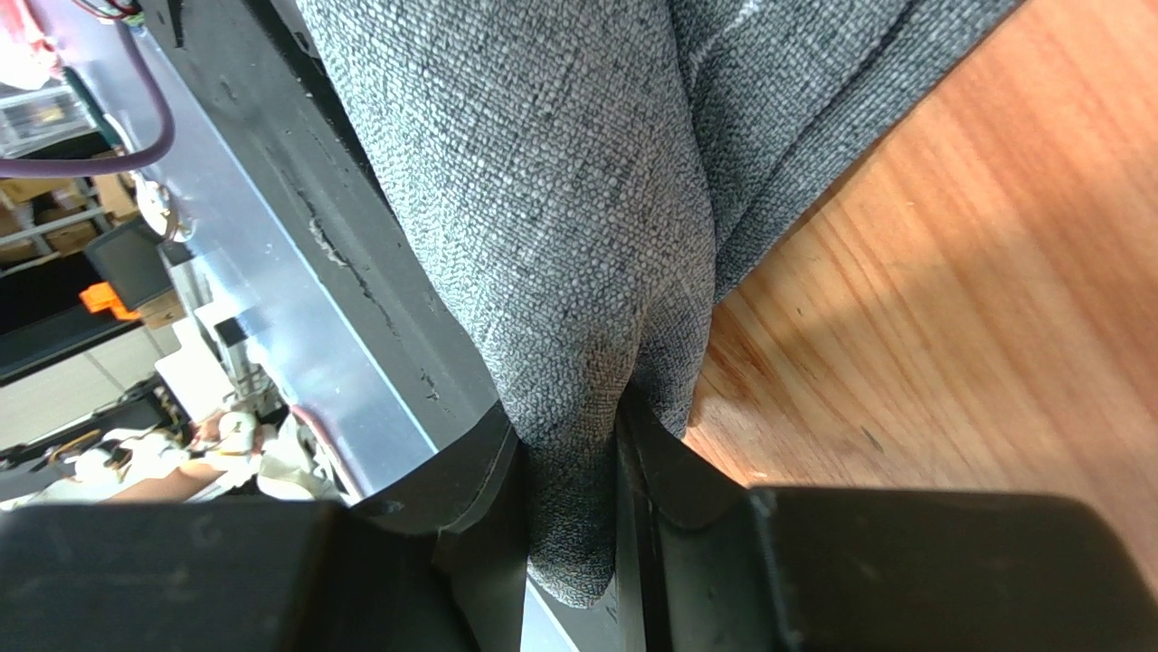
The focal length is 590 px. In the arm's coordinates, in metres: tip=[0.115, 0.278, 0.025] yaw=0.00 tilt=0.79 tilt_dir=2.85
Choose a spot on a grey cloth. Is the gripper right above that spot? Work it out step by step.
Grey cloth: pixel (609, 139)
Going straight down, the gripper lands at: (611, 360)
Error right in the image: about 0.022 m
Error up in the image: about 0.076 m
Image right, in the arm's axes = (cos(yaw), sin(yaw)) = (cos(0.00), sin(0.00)) = (1.000, 0.000)
Image up, in the arm's axes = (-sin(yaw), cos(yaw)) = (0.000, 1.000)
Move = error right * image right + error up * image up = 0.022 * (1.000, 0.000) + 0.076 * (0.000, 1.000) = (0.022, 0.076) m
Target = tip + move = (0.115, 0.278) + (0.022, 0.076) = (0.137, 0.354) m
Length of the move = sqrt(0.022^2 + 0.076^2) = 0.079 m
Lined up (within 0.02 m)? 0.079 >= 0.02, so no
